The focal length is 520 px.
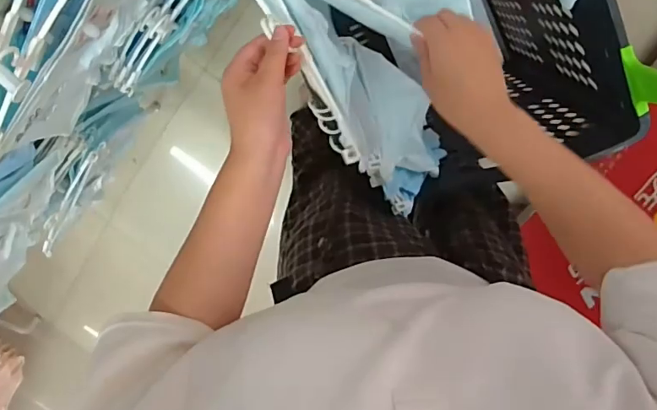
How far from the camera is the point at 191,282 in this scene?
41.8 cm

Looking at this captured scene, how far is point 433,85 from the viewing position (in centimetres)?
43.8

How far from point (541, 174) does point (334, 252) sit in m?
0.303

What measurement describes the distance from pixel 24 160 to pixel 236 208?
38.5 centimetres

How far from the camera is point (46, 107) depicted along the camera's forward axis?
0.494 metres

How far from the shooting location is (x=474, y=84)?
0.427m

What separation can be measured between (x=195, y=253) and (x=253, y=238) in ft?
0.168

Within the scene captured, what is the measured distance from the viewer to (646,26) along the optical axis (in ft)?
3.920

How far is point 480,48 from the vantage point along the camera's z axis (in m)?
0.435

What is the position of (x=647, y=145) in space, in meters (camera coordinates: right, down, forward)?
(0.714, -0.105, 1.002)

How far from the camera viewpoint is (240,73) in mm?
440

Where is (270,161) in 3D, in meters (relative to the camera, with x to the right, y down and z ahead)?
(-0.048, -0.036, 0.430)

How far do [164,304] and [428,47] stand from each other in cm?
32.0

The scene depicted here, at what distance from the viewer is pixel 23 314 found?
6.225ft

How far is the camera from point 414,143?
0.840m

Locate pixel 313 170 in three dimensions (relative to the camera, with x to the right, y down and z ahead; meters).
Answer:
(-0.028, -0.066, 0.975)
